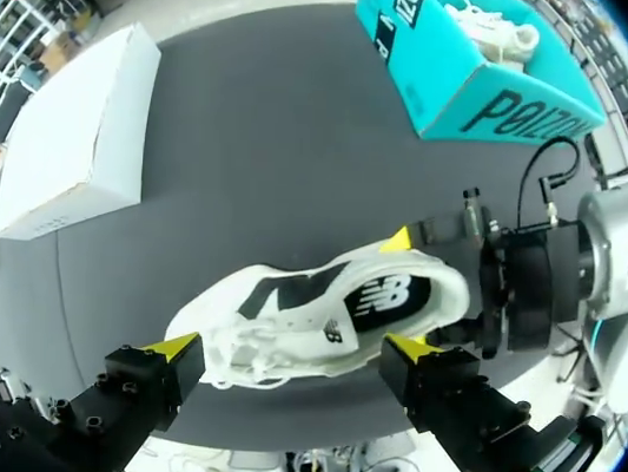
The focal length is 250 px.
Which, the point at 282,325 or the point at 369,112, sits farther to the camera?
the point at 369,112

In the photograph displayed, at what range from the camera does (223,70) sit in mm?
288

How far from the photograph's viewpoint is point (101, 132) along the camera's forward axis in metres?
0.179

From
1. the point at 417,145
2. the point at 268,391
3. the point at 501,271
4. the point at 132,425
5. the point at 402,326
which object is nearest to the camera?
the point at 132,425

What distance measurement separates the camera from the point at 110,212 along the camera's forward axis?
0.264 metres

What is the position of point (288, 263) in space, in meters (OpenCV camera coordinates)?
(-0.028, 0.030, 0.266)

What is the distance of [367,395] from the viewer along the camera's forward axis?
0.832ft

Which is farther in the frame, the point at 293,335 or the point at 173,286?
the point at 173,286

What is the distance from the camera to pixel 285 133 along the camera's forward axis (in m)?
0.279

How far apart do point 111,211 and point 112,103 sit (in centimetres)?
15.4

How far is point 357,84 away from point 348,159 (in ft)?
0.393

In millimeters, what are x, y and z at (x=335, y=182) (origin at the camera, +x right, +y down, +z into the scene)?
(24, -60, 275)

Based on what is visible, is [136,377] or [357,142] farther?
[357,142]

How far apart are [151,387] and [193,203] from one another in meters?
0.245

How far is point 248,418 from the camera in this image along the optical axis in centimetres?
24.7

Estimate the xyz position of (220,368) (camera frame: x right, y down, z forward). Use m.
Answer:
(-0.075, 0.109, 0.172)

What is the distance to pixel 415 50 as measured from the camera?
0.208 metres

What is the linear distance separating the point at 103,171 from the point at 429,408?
0.321 meters

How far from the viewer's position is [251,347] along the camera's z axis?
0.590 feet

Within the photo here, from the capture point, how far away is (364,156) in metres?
0.280

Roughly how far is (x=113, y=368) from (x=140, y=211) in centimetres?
27.2

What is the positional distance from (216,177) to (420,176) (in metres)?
0.245

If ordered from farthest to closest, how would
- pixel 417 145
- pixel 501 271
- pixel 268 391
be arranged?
pixel 417 145 > pixel 268 391 > pixel 501 271
